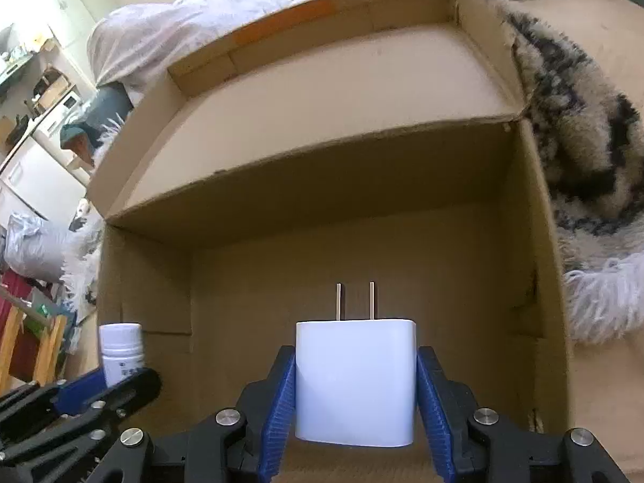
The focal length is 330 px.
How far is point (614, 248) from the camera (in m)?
0.172
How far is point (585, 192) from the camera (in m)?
0.209
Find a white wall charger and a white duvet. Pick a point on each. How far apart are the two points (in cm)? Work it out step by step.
White wall charger: at (355, 368), depth ≈ 10.3 cm
White duvet: at (139, 40), depth ≈ 35.0 cm
Offset in the image plane ≈ 55.2 cm
Depth offset = 35.0 − 10.3 = 24.7 cm
Total distance = √(offset in the image plane² + depth offset²) = √(55.2² + 24.7²) = 60.5 cm
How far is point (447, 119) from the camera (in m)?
0.131
